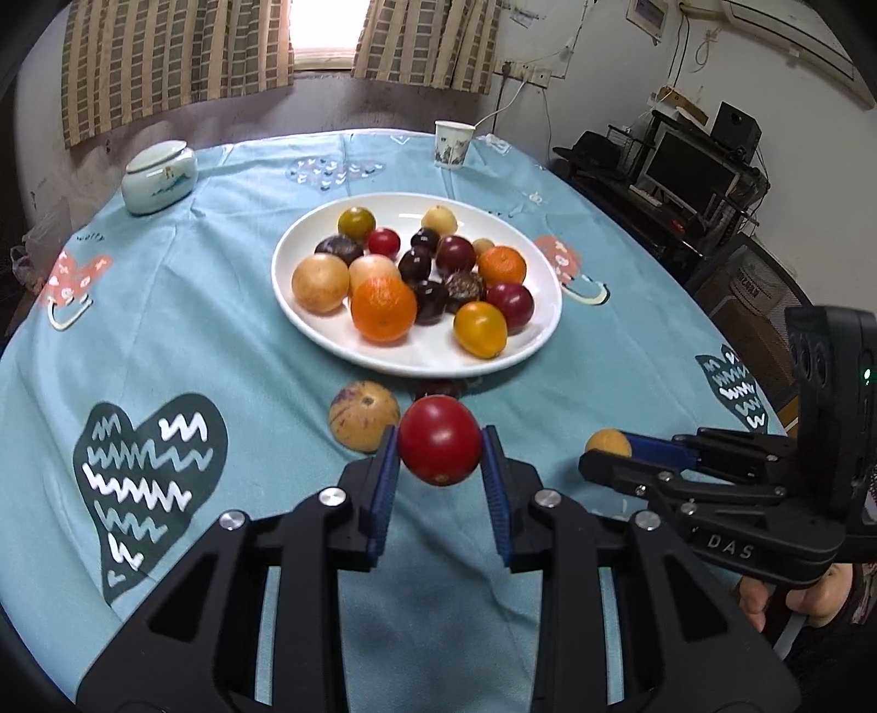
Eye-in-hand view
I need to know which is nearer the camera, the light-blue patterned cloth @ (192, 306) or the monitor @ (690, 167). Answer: The light-blue patterned cloth is the nearer one.
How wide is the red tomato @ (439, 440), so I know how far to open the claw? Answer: 2.9 centimetres, roughly.
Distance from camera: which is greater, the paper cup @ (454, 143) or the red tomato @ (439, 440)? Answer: It would be the paper cup.
